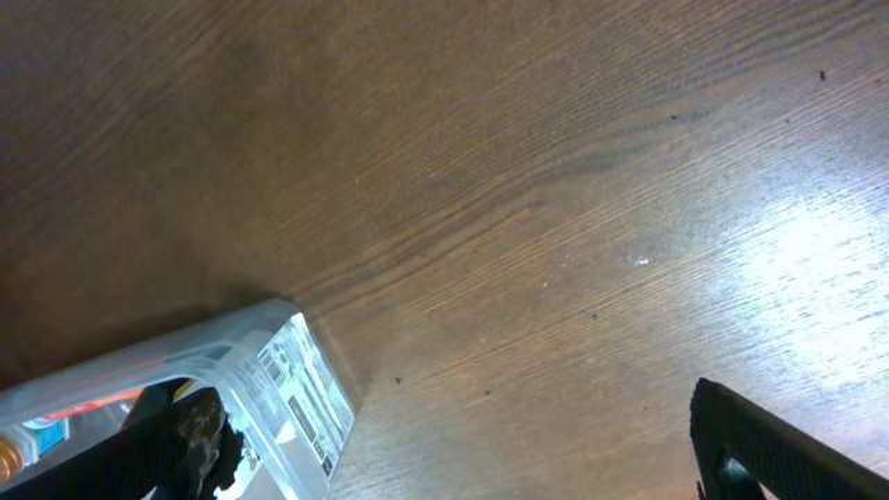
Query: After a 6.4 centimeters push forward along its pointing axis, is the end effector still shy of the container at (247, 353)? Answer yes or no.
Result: yes
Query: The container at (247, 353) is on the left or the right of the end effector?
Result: left
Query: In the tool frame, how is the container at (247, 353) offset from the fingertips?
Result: left by 10.3 centimeters, then down by 7.9 centimeters, then forward by 12.2 centimeters
